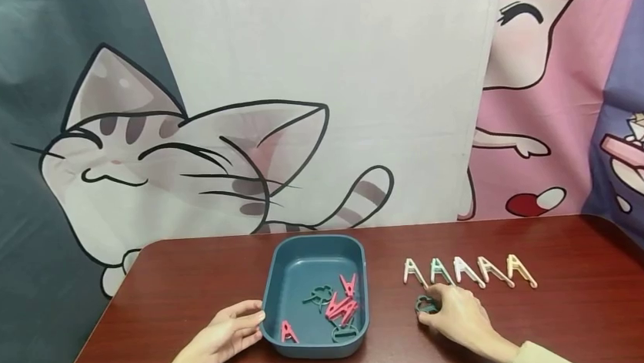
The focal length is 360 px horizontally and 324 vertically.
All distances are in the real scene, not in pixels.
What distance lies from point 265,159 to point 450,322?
433 millimetres

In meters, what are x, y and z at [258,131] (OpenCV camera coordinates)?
(-0.116, -0.100, 0.647)

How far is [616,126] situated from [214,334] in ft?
2.441

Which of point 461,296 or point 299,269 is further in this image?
point 299,269

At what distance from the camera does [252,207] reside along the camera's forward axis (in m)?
0.752

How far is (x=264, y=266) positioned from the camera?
0.721 m

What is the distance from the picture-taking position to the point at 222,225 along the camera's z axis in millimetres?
782

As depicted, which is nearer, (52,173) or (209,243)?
(52,173)

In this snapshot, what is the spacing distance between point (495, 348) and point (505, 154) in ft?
1.316

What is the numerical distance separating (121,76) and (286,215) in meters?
0.413

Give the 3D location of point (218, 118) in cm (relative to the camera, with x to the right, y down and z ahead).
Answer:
(-18.5, -12.5, 63.9)

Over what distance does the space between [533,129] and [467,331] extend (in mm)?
420

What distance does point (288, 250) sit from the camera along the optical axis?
67.7 centimetres

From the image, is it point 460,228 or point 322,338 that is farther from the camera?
point 460,228

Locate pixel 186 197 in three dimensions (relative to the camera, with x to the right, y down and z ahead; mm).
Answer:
(-282, 37, 732)

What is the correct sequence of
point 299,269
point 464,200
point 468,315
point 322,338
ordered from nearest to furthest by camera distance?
point 468,315 → point 322,338 → point 299,269 → point 464,200

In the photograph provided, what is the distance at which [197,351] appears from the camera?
46.2 cm

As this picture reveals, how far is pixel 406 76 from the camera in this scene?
0.594 meters

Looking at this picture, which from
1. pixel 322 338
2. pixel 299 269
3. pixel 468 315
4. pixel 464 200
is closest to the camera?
pixel 468 315

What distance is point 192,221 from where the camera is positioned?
0.770 metres

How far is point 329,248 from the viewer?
2.210 ft

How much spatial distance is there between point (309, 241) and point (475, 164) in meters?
0.361

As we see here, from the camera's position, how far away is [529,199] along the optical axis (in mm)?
755
